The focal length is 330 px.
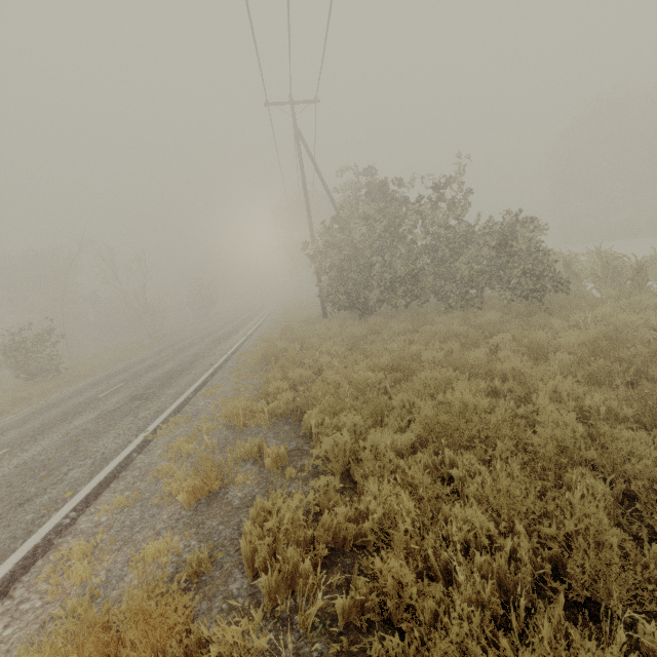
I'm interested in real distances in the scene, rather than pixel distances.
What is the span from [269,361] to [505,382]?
23.9ft

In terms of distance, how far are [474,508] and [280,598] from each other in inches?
76.6

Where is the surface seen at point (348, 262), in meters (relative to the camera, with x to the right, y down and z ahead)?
(0.96, -3.16, 15.70)

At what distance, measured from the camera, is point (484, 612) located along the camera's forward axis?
251 centimetres

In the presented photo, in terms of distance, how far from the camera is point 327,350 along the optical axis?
11.9 meters

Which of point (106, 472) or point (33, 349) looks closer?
point (106, 472)

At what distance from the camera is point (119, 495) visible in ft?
17.0

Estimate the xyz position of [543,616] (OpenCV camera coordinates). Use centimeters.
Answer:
(158, 211, 241)

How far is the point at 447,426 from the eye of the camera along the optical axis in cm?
448

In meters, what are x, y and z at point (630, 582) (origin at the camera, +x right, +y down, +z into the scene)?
(2.17, 1.82, 2.36)

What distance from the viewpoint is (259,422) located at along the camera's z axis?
665cm

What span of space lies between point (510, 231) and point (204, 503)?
40.1 feet

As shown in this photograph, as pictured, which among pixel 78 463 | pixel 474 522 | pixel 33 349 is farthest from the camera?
pixel 33 349

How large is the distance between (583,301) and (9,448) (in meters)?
15.5

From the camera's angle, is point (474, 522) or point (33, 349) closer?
point (474, 522)

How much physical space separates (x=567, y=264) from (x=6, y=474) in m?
16.4

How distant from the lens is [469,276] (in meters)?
12.1

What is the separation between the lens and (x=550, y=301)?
1022 cm

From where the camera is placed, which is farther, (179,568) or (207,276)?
(207,276)

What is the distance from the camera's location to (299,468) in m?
4.95

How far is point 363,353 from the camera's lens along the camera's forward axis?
9.89m

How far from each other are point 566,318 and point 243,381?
31.3 feet

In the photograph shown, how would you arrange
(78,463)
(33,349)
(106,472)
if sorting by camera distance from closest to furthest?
(106,472), (78,463), (33,349)
